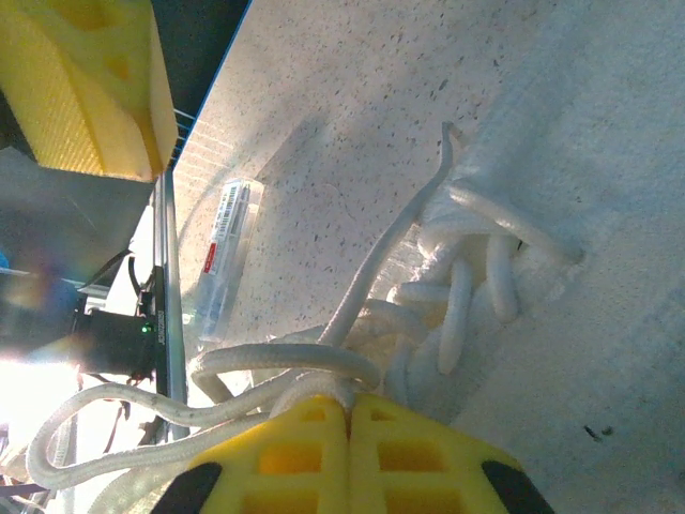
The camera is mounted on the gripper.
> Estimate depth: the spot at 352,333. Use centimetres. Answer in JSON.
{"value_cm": 10}
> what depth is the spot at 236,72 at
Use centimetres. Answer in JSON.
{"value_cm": 46}
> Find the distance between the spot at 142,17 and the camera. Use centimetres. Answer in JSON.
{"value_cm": 9}
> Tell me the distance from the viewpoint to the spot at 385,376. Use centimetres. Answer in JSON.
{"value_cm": 10}
